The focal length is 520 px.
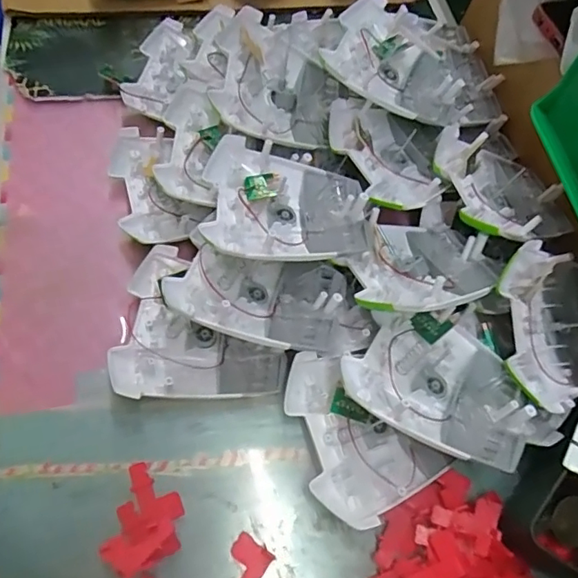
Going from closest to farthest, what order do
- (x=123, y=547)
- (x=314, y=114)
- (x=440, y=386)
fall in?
(x=123, y=547) → (x=440, y=386) → (x=314, y=114)

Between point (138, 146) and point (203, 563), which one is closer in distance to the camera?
point (203, 563)

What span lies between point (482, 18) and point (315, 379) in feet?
1.21

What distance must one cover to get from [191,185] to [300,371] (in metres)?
0.15

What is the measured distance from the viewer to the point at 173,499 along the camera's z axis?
311mm

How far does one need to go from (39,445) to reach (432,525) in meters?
0.24

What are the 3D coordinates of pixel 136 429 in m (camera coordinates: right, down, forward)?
(-0.094, 0.086, 0.329)

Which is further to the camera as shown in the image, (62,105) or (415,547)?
(62,105)

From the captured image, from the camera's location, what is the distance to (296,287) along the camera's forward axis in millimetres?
347

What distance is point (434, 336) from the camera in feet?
1.10

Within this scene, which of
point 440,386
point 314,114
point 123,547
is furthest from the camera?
point 314,114

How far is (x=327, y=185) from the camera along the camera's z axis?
14.43 inches

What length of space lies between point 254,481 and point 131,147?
0.26 metres

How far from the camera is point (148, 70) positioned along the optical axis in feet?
1.40

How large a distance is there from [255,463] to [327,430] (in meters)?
0.05

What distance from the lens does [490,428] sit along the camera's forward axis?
1.021 feet

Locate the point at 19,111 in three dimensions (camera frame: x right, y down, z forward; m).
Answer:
(-0.223, -0.147, 0.425)

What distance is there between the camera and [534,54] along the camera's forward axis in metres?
0.39

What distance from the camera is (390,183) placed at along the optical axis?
15.02 inches

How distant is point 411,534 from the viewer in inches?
12.26

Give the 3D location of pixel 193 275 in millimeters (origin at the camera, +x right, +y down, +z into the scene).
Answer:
(-61, -9, 332)

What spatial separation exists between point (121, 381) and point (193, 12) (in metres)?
0.36
